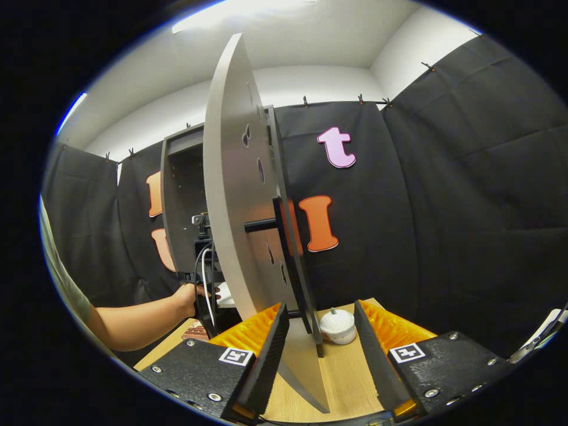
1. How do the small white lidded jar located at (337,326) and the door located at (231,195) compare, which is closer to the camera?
door
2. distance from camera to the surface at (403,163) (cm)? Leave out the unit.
99.1
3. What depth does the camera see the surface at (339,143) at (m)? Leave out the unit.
1.007
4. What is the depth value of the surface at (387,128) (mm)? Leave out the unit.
1065
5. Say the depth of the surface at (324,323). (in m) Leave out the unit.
0.538
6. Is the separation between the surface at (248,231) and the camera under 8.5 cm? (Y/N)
N.
